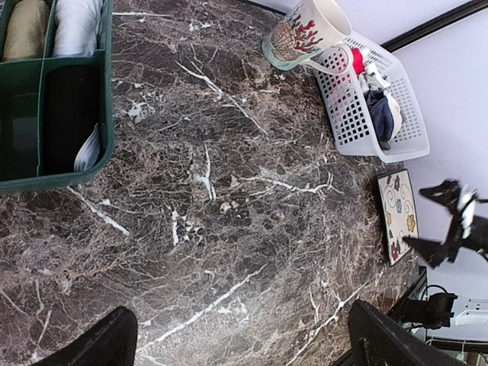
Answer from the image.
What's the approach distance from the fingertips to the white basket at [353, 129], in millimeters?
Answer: 350 mm
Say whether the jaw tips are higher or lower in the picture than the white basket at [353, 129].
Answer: lower
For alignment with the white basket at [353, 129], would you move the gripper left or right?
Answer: right
